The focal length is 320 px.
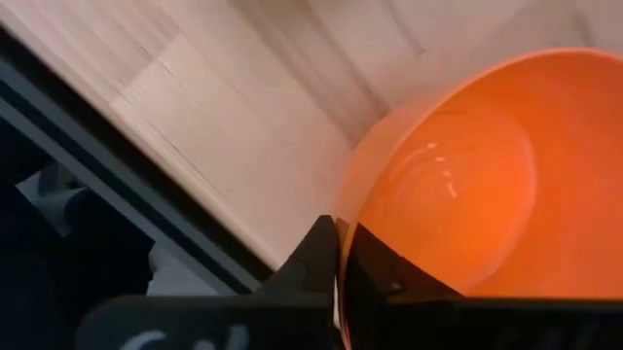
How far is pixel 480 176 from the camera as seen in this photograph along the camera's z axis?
0.138 meters

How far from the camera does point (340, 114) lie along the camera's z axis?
0.147 m

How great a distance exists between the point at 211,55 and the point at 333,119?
0.061 metres

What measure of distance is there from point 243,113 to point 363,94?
56mm

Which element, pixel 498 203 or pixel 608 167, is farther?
pixel 498 203

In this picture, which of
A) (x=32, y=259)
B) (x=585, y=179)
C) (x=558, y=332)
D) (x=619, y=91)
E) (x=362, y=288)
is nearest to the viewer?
(x=558, y=332)

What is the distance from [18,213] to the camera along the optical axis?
153 millimetres

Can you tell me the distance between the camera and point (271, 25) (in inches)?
5.27

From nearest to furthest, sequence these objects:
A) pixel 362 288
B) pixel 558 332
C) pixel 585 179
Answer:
pixel 558 332 < pixel 362 288 < pixel 585 179

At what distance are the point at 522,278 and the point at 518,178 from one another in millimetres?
45

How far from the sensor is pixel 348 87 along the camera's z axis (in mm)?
143

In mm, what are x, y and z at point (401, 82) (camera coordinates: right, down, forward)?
(42, -43, 144)

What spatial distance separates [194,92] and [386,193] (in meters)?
0.096

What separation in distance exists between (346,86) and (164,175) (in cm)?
9.6

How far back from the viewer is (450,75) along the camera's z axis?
0.477 feet

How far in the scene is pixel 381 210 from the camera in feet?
0.448

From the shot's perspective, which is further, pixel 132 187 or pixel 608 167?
pixel 132 187

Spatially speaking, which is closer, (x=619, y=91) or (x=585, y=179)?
(x=619, y=91)

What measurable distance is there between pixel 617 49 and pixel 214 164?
20.0cm

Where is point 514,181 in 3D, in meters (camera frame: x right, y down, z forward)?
(0.091, 0.003, 0.140)

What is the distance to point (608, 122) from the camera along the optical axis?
111 millimetres

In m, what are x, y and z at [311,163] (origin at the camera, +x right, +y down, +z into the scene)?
(0.001, -0.005, 0.153)

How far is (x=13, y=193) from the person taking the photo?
0.149 meters
